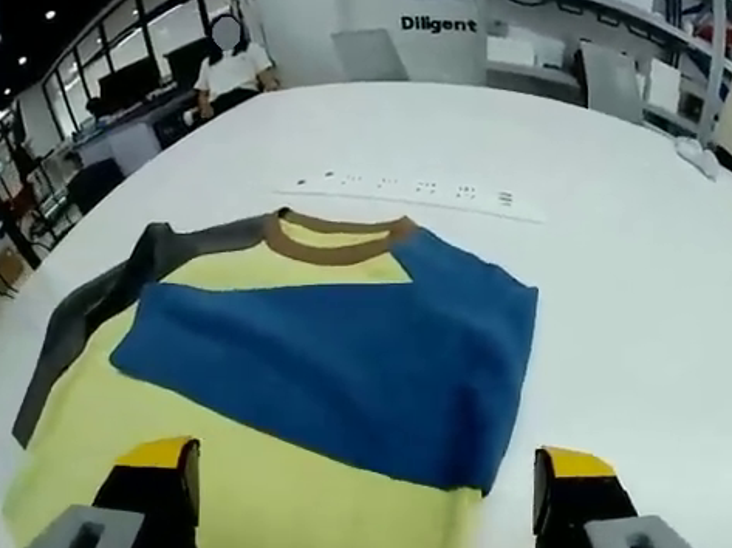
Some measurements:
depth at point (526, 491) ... 0.126m
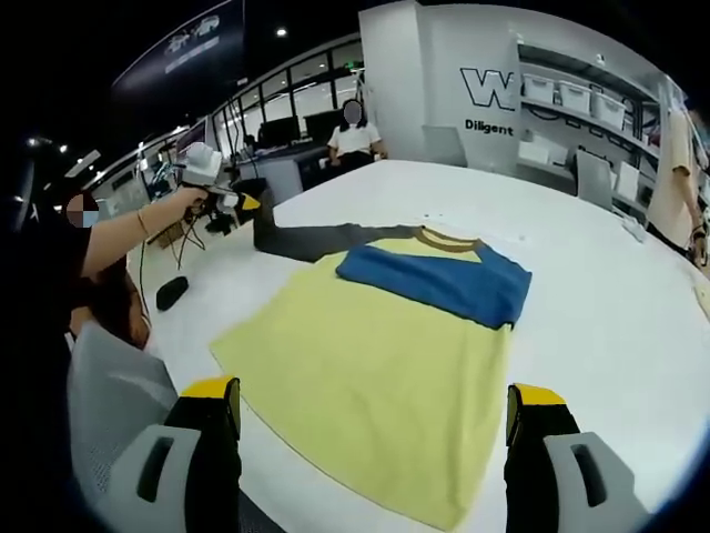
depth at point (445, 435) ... 0.175m
